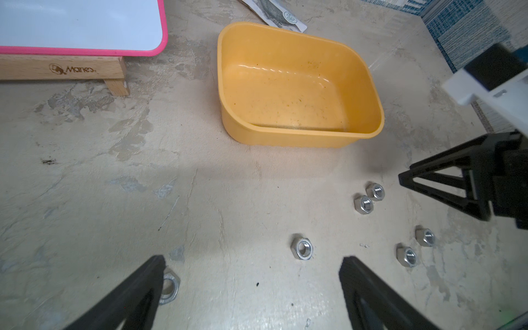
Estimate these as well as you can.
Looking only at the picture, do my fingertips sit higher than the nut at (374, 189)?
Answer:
no
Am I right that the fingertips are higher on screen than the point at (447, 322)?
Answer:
yes
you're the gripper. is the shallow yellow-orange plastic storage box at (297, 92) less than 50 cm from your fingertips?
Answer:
yes
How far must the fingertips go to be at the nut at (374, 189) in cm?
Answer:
27.4
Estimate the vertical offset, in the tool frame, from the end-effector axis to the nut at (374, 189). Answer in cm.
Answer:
8.3 down
